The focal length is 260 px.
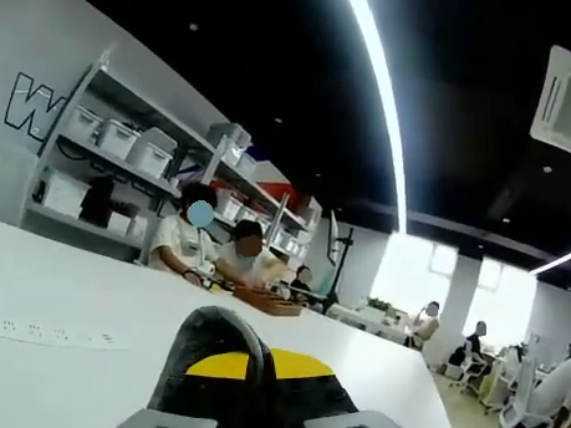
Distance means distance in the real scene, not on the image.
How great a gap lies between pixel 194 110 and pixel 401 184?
2788 mm

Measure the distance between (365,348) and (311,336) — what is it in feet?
1.000

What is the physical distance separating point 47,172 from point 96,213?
1.933 feet

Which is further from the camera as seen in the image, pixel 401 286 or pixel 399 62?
pixel 401 286

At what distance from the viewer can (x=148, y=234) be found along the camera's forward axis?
1.591m

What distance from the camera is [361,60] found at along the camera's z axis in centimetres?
198.2

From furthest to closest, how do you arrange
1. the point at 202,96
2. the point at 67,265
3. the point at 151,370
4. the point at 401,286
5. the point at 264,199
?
the point at 401,286 → the point at 264,199 → the point at 202,96 → the point at 67,265 → the point at 151,370

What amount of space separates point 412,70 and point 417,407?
2409mm

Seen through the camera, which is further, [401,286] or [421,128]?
[401,286]

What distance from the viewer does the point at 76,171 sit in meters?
1.833

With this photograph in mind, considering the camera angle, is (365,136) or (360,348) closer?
(360,348)

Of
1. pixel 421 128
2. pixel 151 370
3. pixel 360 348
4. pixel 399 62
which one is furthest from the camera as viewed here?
pixel 421 128

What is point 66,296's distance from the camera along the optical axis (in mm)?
346

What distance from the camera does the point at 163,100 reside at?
249.6cm

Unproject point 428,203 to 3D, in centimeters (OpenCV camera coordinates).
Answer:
(253.3, -22.5, 416.5)

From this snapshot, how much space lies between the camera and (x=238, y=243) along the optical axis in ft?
5.661

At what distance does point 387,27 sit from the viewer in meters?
1.579

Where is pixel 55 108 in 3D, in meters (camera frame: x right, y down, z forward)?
(-1.953, -0.989, 1.499)

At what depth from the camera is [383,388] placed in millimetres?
559

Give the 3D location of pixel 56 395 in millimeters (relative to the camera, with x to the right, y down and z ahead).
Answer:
(-220, 176, 135)

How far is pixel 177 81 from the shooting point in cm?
260.1

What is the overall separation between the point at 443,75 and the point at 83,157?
3.308 m

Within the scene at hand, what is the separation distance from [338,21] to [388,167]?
2345mm
